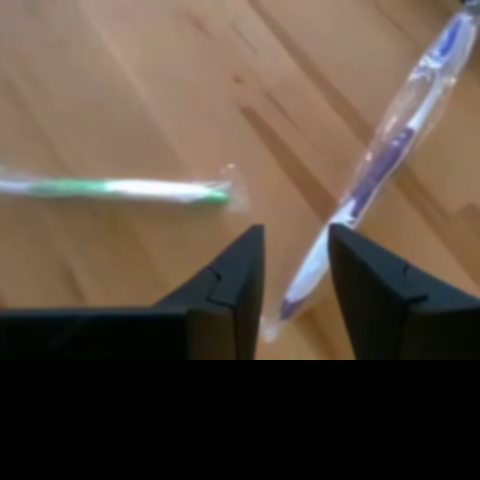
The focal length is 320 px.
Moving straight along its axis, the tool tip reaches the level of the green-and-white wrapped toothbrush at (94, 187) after 8.3 centimetres.
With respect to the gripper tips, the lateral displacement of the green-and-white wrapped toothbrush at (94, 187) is 11.6 centimetres left.
